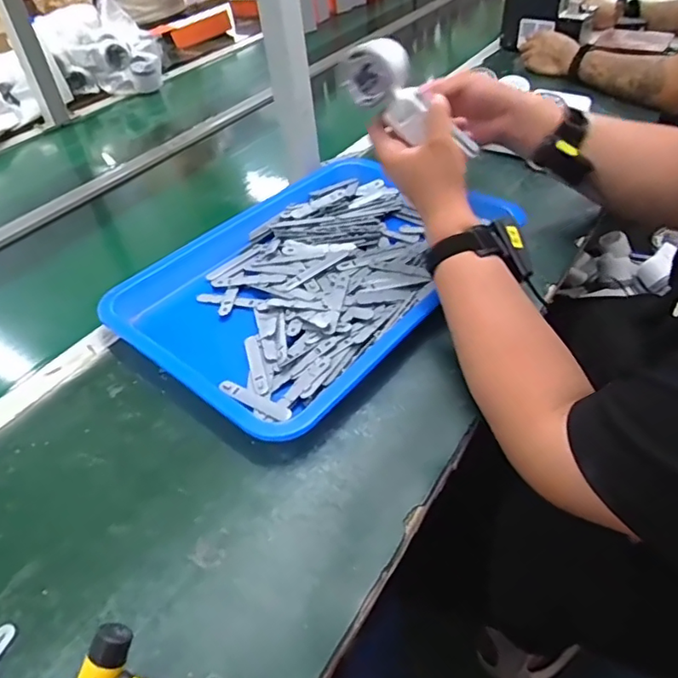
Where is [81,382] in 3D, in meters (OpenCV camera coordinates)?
(-0.284, 0.048, 0.602)

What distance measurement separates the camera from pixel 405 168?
0.567 m

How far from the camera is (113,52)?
1.299 meters

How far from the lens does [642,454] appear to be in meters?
0.370

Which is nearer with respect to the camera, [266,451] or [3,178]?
[266,451]

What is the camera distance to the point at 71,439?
0.548 m

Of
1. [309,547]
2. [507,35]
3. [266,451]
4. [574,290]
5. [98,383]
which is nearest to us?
[309,547]

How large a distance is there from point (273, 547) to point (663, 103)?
1092 millimetres

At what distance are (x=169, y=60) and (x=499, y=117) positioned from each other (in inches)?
48.70

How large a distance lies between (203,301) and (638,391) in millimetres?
487

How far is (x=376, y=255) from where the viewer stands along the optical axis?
2.270 ft

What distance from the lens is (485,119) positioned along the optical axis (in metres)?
0.683

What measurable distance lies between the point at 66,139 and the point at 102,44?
265mm

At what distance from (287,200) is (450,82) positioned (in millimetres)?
274

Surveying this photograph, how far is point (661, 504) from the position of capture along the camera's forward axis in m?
0.364

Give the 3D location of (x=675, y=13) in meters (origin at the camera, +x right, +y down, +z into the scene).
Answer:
(0.777, -0.751, 1.260)

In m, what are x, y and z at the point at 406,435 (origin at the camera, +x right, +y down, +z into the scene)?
(0.064, 0.091, 0.517)

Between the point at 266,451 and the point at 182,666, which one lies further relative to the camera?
the point at 266,451

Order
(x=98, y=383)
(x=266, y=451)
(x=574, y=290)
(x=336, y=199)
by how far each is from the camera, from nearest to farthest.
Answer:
(x=266, y=451)
(x=98, y=383)
(x=336, y=199)
(x=574, y=290)

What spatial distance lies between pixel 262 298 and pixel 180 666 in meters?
0.395

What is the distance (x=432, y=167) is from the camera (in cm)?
55.2

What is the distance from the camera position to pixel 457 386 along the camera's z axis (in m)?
0.537

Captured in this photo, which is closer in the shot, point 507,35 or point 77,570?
point 77,570
